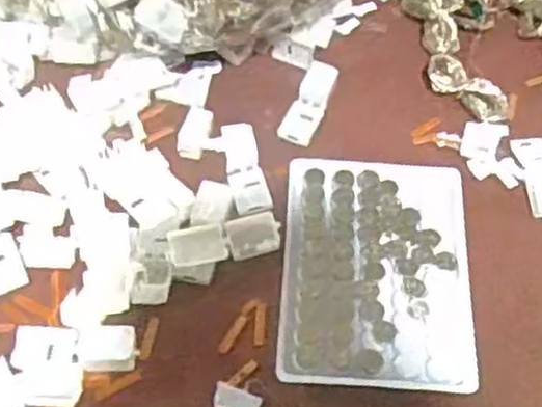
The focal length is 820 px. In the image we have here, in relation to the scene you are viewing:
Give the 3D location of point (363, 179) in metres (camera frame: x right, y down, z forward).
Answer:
(0.051, -0.013, 0.446)

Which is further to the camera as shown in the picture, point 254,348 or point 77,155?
point 77,155

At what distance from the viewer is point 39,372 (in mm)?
380

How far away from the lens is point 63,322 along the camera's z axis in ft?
1.30

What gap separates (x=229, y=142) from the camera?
0.46m

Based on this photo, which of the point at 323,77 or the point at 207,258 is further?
the point at 323,77

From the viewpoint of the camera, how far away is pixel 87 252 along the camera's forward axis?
0.41m

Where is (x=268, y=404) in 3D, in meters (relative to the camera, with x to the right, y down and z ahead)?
(-0.001, 0.092, 0.378)

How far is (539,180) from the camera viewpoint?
447mm

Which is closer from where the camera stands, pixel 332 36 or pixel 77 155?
pixel 77 155

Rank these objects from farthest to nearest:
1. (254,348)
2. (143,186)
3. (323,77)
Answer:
(323,77)
(143,186)
(254,348)

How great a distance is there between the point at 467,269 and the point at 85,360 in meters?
0.19

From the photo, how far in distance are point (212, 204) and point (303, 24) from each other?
0.15 metres

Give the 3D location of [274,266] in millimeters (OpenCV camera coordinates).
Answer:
(2, 32, 417)

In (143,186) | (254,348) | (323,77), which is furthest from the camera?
(323,77)

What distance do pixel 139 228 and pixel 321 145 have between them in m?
0.12

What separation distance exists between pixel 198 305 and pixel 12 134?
0.475ft

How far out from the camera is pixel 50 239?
0.42m

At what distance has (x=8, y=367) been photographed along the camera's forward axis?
1.242 feet

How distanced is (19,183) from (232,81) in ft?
0.46

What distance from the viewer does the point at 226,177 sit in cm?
45.1

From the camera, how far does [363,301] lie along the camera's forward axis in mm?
404

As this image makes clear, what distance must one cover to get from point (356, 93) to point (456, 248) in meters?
0.12
